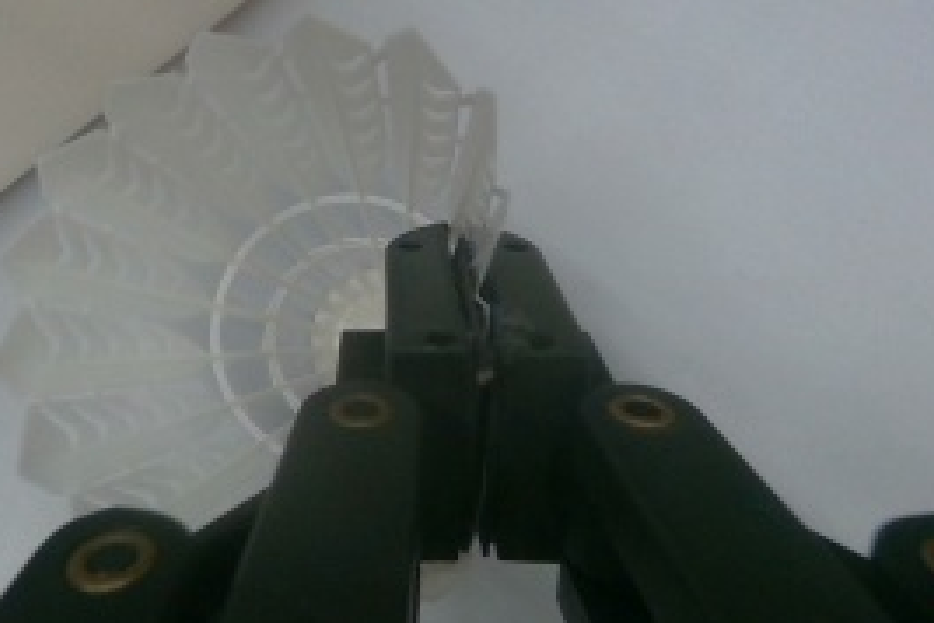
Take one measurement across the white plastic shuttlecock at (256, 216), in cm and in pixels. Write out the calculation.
True size ≈ 10.7 cm
Edges: (22, 455), (424, 46)
Apparent size = √((424 - 22)² + (455 - 46)²) = 573 px
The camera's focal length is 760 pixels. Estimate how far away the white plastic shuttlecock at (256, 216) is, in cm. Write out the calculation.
Distance from the camera = focal length · true size / apparent size = 760 · 10.7 / 573 = 14.2 cm
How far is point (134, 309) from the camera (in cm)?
13.8
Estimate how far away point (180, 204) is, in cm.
14.5
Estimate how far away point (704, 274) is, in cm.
16.5
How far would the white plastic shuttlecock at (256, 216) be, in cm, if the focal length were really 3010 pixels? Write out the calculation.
Distance from the camera = focal length · true size / apparent size = 3010 · 10.7 / 573 = 56.2 cm
